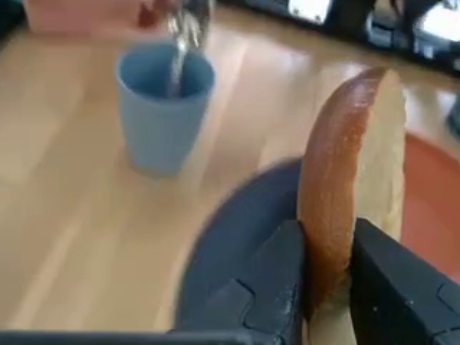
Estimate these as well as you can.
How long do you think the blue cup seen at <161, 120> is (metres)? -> Roughly 0.117 metres.
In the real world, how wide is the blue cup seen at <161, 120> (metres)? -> 0.067 metres or so.
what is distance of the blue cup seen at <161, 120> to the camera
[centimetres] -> Roughly 35.8 centimetres.
